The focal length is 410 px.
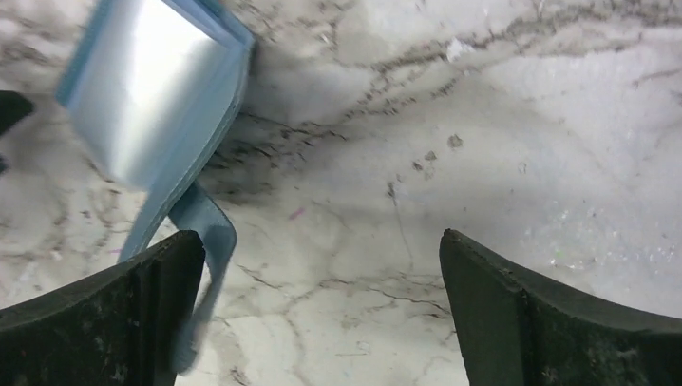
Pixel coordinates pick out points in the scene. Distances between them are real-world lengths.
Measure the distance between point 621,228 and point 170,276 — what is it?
167 millimetres

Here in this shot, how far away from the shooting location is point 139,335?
0.10m

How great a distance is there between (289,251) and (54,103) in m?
0.17

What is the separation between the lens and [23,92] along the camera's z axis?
9.69 inches

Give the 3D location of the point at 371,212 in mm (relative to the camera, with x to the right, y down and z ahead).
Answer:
(14, 9, 195)

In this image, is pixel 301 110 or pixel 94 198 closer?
pixel 301 110

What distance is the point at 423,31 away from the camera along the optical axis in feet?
0.55

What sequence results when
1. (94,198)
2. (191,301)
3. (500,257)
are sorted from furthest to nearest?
(94,198) → (191,301) → (500,257)

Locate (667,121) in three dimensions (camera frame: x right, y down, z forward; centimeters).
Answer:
(11.9, -2.6, 15.0)

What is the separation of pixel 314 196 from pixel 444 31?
93 millimetres

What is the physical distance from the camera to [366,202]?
0.20m

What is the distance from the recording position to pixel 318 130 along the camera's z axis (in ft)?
0.63

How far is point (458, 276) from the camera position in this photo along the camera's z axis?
5.06 inches

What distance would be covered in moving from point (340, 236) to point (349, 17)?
10.0 centimetres

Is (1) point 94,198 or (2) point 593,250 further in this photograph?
(1) point 94,198

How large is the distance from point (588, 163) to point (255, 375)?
0.21 m

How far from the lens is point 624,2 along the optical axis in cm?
14.6

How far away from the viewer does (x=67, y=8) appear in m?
0.22

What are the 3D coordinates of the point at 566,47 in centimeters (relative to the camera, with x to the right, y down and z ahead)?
(8.5, -5.5, 15.4)

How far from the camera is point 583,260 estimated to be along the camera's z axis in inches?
6.74

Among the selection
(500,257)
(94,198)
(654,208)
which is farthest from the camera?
(94,198)

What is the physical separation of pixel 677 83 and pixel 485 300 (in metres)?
0.11

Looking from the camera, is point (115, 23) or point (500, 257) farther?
point (115, 23)
